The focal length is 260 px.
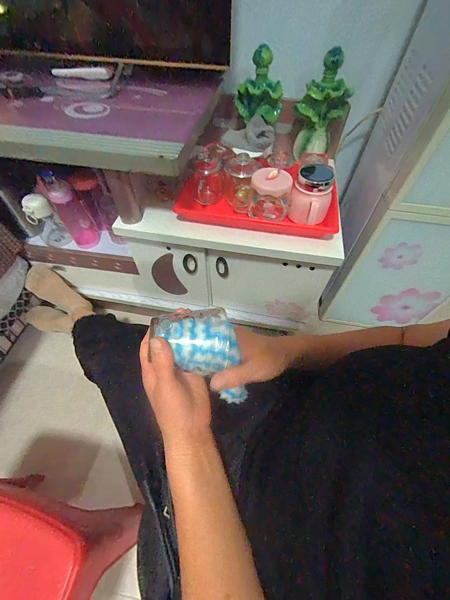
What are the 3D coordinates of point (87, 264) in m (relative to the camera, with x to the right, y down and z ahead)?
(-0.419, -0.109, 0.782)

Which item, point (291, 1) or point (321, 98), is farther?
point (321, 98)

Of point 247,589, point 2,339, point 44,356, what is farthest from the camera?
point 44,356

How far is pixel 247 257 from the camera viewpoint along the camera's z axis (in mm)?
626

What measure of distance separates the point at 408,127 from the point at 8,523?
995mm

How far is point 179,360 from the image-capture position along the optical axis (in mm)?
277

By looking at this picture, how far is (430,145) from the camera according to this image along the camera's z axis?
44.3cm

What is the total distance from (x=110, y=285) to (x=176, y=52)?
0.646 m

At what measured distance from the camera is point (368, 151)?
70.2cm

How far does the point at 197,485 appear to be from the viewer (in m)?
0.253

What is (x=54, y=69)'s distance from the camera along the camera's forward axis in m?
0.667

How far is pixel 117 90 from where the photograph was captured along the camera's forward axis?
65.2 cm

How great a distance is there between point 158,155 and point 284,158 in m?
0.335

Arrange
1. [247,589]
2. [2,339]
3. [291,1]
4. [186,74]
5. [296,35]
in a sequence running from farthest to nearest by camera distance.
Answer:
[2,339] > [186,74] > [296,35] > [291,1] > [247,589]

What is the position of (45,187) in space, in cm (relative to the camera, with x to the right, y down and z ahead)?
(-48.8, -30.6, 69.6)

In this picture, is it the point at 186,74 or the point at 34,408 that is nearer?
the point at 186,74

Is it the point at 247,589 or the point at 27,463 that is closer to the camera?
the point at 247,589

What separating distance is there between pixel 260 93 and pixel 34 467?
3.681 feet

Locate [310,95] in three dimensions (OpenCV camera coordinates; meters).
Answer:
(0.208, -0.498, 0.624)

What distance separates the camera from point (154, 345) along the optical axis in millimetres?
258

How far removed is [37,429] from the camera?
2.399 ft

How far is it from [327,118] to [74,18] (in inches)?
25.45

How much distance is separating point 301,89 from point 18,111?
76.4cm
